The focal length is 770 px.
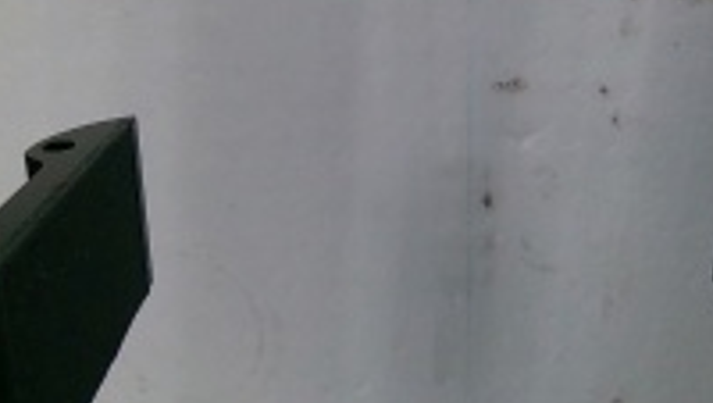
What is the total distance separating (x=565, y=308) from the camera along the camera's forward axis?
0.213 metres

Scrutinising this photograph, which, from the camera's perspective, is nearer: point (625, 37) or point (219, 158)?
point (625, 37)

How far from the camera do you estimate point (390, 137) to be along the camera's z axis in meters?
0.207

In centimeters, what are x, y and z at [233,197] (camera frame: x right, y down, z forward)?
(-3.5, -0.1, 22.2)

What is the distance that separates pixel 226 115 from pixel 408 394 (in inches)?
3.81

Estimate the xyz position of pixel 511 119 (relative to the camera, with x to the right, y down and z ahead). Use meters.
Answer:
(0.040, -0.021, 0.199)

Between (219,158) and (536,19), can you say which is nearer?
(536,19)

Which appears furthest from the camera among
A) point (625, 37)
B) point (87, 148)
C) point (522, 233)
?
point (522, 233)

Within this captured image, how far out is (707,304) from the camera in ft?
0.675

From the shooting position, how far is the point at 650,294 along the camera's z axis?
0.208 m

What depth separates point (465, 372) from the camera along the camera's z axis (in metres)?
0.226

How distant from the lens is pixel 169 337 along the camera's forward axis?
241mm

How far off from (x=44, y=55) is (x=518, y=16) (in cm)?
13.3

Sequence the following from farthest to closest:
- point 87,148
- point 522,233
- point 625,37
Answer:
point 522,233, point 625,37, point 87,148

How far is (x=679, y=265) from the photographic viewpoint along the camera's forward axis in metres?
0.203

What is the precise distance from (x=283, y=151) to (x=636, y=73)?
0.095 m

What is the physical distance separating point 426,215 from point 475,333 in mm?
37

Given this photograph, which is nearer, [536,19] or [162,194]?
[536,19]

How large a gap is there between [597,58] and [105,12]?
13.3cm

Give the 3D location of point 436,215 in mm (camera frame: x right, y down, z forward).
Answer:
(22, 4, 212)

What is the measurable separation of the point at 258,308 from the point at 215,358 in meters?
0.023

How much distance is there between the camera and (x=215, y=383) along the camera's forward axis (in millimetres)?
244

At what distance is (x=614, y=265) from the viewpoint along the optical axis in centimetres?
20.7
